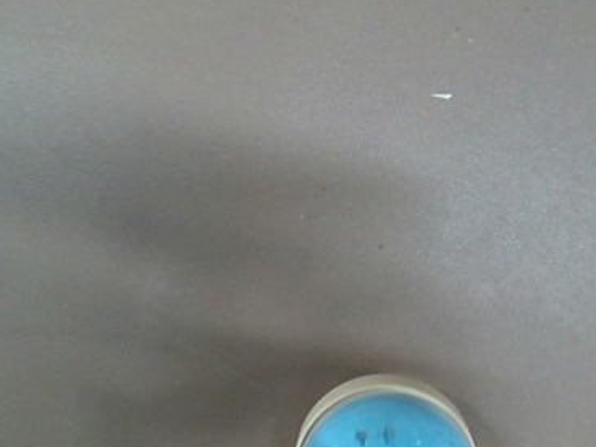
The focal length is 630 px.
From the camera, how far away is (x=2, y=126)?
0.230m

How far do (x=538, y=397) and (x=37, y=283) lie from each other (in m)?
0.181

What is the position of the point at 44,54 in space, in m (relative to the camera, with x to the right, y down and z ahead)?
(-0.088, -0.059, 0.227)

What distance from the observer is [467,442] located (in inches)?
7.78

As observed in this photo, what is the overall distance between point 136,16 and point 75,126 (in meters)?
0.044

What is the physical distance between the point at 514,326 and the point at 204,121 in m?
0.129

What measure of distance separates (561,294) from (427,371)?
54mm

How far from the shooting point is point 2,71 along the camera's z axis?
229 mm

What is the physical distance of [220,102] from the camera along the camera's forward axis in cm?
22.0

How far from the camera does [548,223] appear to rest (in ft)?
0.683

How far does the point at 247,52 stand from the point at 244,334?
98 mm

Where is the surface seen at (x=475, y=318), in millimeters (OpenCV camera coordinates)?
(62, 33, 212)

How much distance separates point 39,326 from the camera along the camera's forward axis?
0.755 ft

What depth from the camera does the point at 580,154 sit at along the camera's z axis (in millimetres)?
206

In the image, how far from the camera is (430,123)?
0.212 meters

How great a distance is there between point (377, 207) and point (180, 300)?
0.077 m

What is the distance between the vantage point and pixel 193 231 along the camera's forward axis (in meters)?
0.223

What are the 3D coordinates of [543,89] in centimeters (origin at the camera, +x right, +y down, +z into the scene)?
(8.4, -4.6, 20.7)
